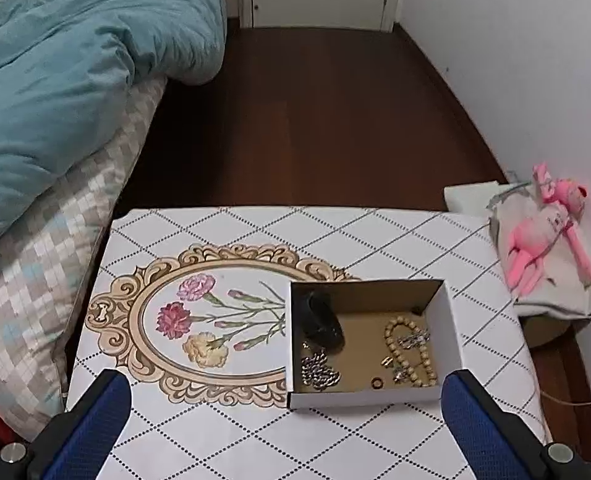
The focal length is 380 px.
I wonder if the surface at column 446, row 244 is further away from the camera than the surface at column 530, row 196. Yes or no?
no
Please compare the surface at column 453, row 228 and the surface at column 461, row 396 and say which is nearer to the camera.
the surface at column 461, row 396
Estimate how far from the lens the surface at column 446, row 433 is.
around 0.357 metres
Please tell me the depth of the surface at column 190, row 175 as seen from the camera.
around 1.220 metres
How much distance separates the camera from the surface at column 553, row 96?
around 0.846 metres
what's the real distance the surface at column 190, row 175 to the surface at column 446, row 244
around 0.929 metres
